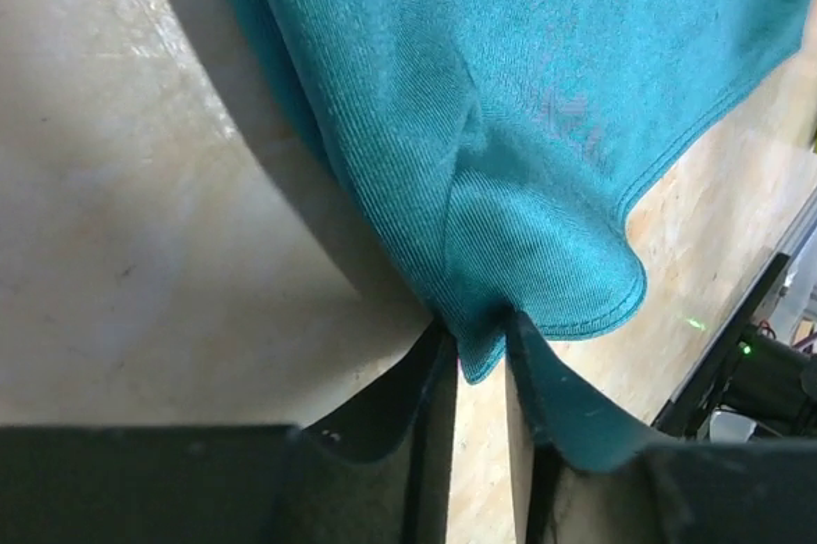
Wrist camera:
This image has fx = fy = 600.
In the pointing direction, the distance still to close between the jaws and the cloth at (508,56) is 3.2 cm.
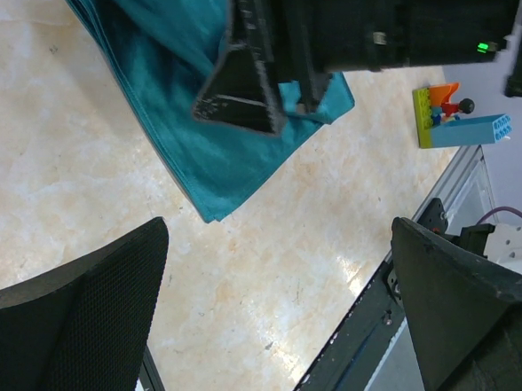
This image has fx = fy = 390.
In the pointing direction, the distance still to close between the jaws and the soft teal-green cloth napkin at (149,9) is 23.7 cm.
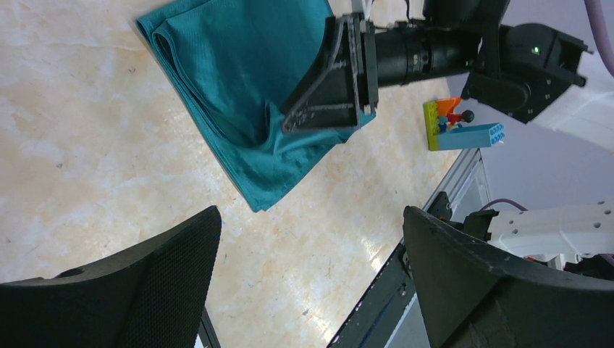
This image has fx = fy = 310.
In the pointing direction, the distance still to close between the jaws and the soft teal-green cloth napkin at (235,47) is 25.0 cm.
